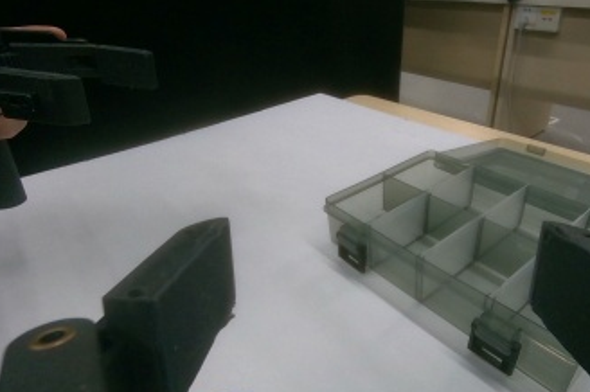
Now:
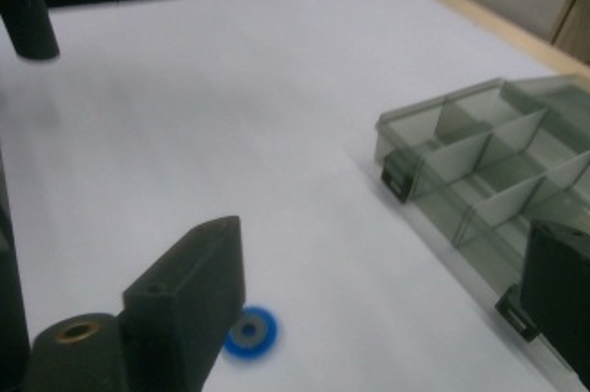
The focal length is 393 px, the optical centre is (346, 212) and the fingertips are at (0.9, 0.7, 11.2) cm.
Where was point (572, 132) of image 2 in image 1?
[509, 183]
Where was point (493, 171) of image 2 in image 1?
[444, 229]
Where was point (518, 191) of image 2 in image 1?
[463, 236]
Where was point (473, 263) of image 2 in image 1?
[440, 312]
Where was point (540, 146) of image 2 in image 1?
[479, 199]
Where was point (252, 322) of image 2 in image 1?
out of view
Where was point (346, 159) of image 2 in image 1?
[304, 245]
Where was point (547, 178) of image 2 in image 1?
[488, 220]
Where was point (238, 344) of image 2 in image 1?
out of view
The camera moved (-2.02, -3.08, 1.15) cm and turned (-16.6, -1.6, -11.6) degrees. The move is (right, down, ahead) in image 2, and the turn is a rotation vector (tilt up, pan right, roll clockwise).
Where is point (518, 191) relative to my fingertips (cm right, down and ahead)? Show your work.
In image 1: (463, 236)
Lens distortion: small
Without the rotation = (463, 236) rotated by (16.6, 1.6, 11.6) degrees = (481, 146)
Parallax in y = 146 - 191 = -45 px
Pixels from centre = 146 - 212 = -66 px
Depth = (focal length × move down - pixels from centre × move ahead) / parallax = (393 × (-3.08) - (-66) × 1.15) / (-45) = (-1210.44 - (-75.9)) / (-45) = -1134.54 / (-45) = 25.2 cm
Right of the camera = (x - centre x) × depth / focal length = (518 - 346) × 25.2 / 393 = 11.0 cm
Down from the camera = (y - centre y) × depth / focal length = (191 - 212) × 25.2 / 393 = -1.3 cm
From the fingertips = (right, down, depth) - fingertips = (11.0, -1.3, 25.2) - (0.9, 0.7, 11.2) = (10.1, -2.0, 14.0) cm
Between the fingers? no
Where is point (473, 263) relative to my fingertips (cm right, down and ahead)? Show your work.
In image 1: (440, 312)
Lens distortion: small
Without the rotation = (440, 312) rotated by (16.6, 1.6, 11.6) degrees = (438, 214)
Parallax in y = 214 - 263 = -49 px
Pixels from centre = 214 - 212 = 2 px
Depth = (focal length × move down - pixels from centre × move ahead) / parallax = (393 × (-3.08) - 2 × 1.15) / (-49) = (-1210.44 - 2.3) / (-49) = -1212.74 / (-49) = 24.7 cm
Right of the camera = (x - centre x) × depth / focal length = (473 - 346) × 24.7 / 393 = 8.0 cm
Down from the camera = (y - centre y) × depth / focal length = (263 - 212) × 24.7 / 393 = 3.2 cm
From the fingertips = (right, down, depth) - fingertips = (8.0, 3.2, 24.7) - (0.9, 0.7, 11.2) = (7.1, 2.5, 13.5) cm
Between the fingers? no
